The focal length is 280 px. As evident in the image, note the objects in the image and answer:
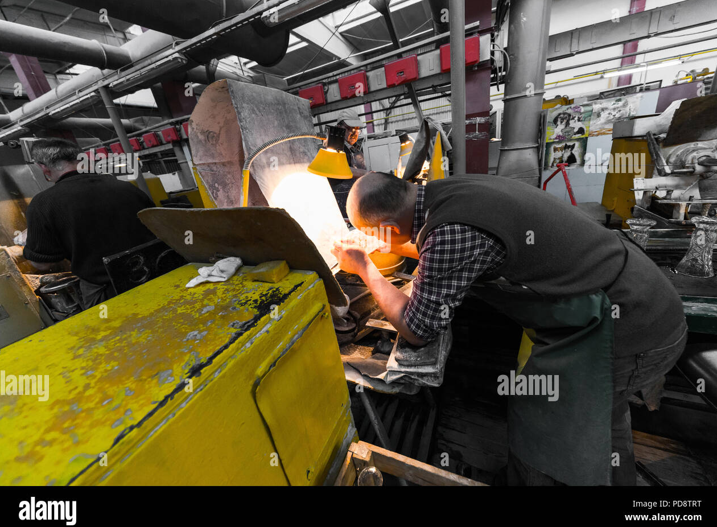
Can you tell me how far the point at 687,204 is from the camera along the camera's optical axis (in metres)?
2.04

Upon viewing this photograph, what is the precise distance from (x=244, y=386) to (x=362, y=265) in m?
0.83

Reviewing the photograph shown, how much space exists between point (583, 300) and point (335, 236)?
1.27 metres

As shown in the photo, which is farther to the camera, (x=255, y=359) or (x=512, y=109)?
(x=512, y=109)

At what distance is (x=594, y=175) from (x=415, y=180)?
5575 mm

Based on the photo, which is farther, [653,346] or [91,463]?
[653,346]

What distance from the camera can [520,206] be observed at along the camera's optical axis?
3.61 ft

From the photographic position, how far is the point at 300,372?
860 millimetres

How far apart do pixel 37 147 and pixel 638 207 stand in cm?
490

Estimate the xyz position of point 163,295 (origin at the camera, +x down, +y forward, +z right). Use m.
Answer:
(0.11, 0.96, -0.67)

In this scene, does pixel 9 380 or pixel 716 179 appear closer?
pixel 9 380

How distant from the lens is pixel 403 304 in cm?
125

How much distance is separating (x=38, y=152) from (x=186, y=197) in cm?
362

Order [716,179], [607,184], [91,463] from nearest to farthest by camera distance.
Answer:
[91,463]
[716,179]
[607,184]

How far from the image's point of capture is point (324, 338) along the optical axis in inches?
38.8

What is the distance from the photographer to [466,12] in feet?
8.83

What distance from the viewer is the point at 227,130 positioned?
4.80 ft

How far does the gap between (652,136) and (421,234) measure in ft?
8.11

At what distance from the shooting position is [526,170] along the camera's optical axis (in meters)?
3.06

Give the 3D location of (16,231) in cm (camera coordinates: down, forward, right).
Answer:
(-42, 378, -461)

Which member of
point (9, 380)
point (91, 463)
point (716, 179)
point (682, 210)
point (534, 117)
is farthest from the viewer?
point (534, 117)

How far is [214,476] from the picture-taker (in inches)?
23.1

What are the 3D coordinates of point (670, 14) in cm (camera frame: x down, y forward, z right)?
(-414, 462, 519)
